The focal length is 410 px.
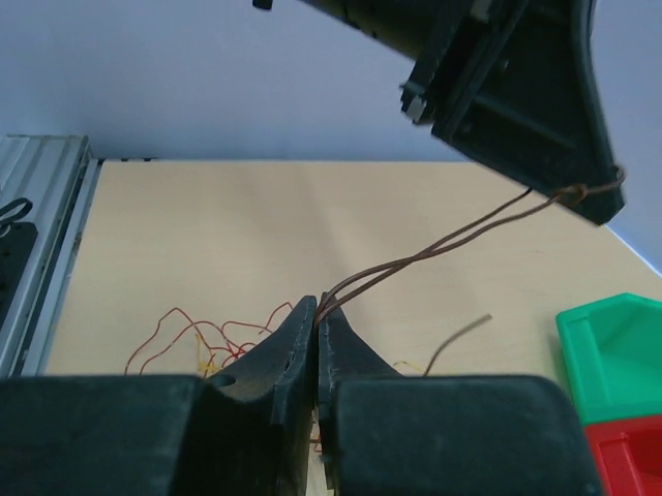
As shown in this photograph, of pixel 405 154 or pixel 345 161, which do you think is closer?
pixel 345 161

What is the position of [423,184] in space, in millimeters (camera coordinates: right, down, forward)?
(136, -100, 615)

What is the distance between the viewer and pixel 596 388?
0.34 meters

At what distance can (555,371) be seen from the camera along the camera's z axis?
0.40m

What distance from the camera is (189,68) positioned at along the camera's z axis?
1.733 feet

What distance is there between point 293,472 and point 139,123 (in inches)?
23.57

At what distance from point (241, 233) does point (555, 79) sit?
369 millimetres

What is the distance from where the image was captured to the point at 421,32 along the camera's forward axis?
183 mm

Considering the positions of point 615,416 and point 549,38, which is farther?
point 615,416

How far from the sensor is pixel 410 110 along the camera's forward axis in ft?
0.58

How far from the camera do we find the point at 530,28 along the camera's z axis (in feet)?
0.54

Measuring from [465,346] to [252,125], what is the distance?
424 mm

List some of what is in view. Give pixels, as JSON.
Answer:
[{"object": "cables", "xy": [413, 258]}]

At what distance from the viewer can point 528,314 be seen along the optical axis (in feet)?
1.47

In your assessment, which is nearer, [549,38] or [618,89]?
[549,38]

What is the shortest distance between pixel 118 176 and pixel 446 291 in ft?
1.41

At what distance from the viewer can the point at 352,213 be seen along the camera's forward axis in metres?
0.54

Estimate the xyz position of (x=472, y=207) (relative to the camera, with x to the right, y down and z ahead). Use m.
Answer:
(0.201, -0.063, 0.590)
